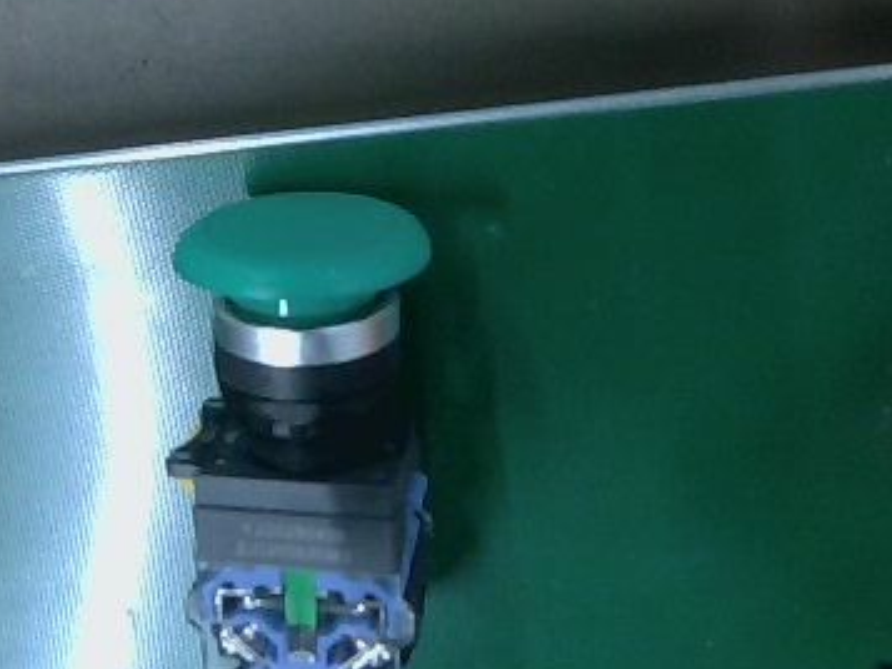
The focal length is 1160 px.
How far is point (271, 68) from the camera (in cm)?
26.1
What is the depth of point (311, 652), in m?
0.179
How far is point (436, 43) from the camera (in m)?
0.256
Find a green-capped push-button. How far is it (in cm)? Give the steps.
Location: (301, 260)
Edges: (176, 259), (428, 259)
Span in pixels = 428 − 176 = 252 px
True span ≈ 3.8 cm
Distance from the camera = focal length × true span / span in pixels = 1160 × 3.8 / 252 = 17.5 cm
